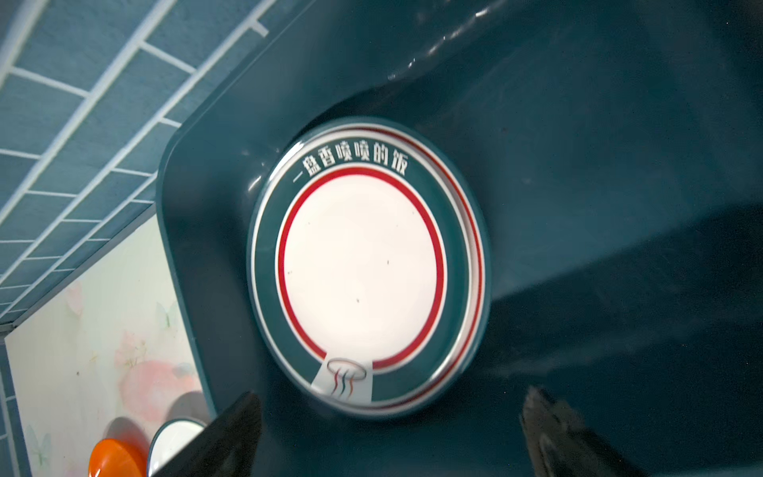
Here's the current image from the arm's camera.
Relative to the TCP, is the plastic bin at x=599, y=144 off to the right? yes
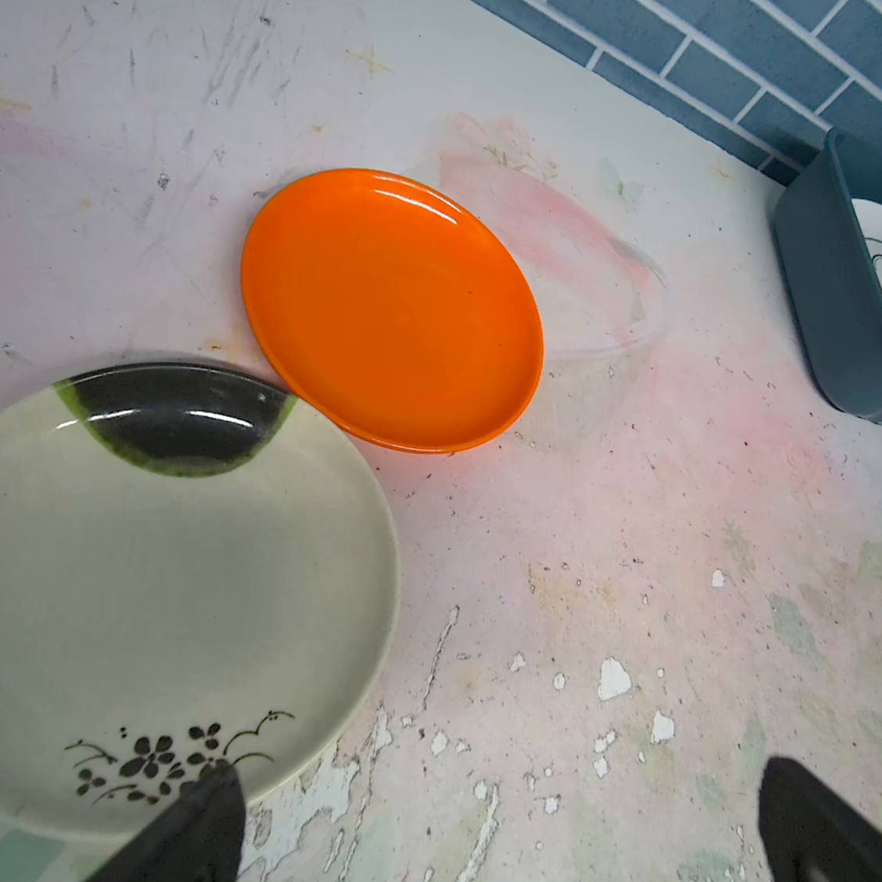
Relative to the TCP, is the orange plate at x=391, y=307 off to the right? no
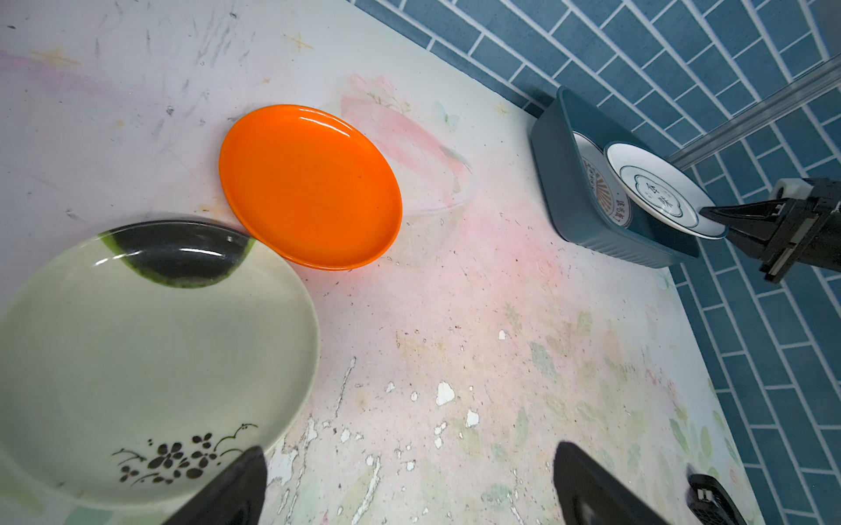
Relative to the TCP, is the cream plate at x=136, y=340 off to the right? no
